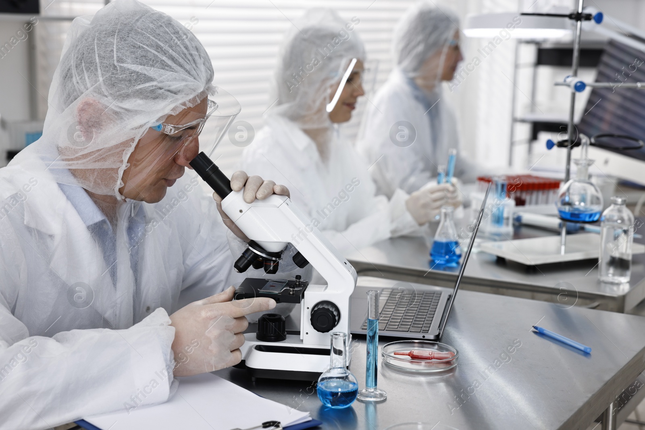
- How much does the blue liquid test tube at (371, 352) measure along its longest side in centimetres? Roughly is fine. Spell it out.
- Fourteen centimetres.
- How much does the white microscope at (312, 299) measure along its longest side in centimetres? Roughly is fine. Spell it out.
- Thirty-four centimetres.
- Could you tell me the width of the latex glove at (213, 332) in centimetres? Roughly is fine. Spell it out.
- Ten centimetres.
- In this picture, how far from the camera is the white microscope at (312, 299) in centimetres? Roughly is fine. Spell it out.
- One hundred twenty-nine centimetres.
